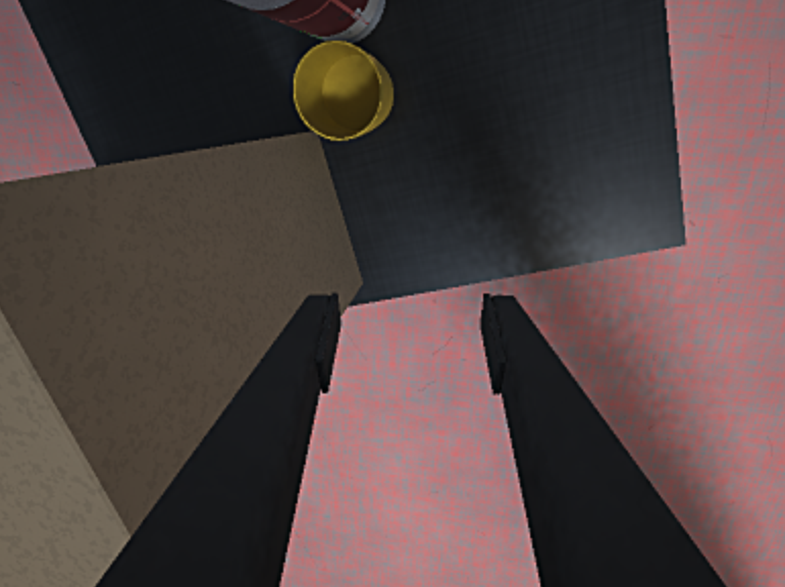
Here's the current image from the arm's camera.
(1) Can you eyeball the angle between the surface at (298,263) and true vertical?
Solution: approx. 0 degrees
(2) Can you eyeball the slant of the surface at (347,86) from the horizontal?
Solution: approx. 0 degrees
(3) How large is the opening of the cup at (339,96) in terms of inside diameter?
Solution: approx. 4.8 centimeters
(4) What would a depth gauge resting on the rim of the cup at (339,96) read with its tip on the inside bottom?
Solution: approx. 3.9 centimeters
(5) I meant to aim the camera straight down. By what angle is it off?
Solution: approx. 27 degrees
